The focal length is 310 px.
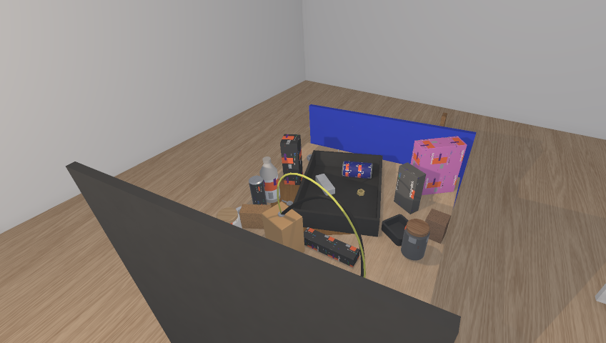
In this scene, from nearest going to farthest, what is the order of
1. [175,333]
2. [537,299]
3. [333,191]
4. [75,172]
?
[75,172] < [175,333] < [333,191] < [537,299]

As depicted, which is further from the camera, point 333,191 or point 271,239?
point 333,191

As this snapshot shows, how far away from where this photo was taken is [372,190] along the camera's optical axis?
48.95 inches

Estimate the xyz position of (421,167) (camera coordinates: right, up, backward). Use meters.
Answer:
(0.431, 0.014, -1.129)

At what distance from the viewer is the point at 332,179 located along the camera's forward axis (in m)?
1.316

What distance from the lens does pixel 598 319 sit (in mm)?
1567

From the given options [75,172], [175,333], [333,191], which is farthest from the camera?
[333,191]

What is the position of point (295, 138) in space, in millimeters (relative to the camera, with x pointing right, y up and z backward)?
(-30, 131, -1221)

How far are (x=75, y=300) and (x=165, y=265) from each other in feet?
5.422

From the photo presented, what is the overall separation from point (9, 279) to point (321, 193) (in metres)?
2.150

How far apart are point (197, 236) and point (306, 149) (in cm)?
106.8

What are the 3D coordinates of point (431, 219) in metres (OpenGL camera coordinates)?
(0.412, -0.152, -0.989)

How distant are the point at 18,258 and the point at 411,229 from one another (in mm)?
2585

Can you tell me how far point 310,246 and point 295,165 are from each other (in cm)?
35.7

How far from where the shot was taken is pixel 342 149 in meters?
1.570

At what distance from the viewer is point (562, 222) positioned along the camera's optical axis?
211.2 centimetres

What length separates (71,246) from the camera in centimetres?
217.2

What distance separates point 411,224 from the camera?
3.026 ft

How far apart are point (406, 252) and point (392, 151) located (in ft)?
1.973

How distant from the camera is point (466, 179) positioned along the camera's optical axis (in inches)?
100.32

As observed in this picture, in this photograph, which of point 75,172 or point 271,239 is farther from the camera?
point 271,239

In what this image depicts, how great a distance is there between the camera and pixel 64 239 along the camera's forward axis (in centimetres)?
222.6
